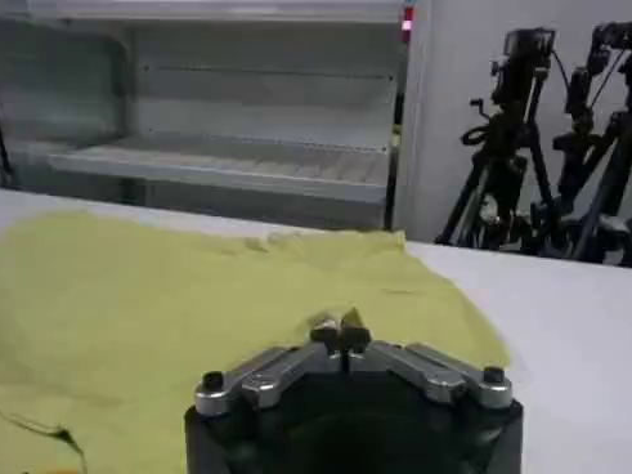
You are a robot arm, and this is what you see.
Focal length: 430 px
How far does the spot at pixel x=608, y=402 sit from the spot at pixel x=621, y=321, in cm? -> 11.4 centimetres
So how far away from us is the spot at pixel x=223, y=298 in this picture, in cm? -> 36.8 centimetres
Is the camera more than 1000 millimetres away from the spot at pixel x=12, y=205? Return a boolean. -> false
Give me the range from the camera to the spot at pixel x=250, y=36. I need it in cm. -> 125.3 centimetres
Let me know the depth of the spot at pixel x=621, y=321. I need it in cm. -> 34.9 centimetres
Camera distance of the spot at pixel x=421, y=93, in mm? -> 1190 millimetres
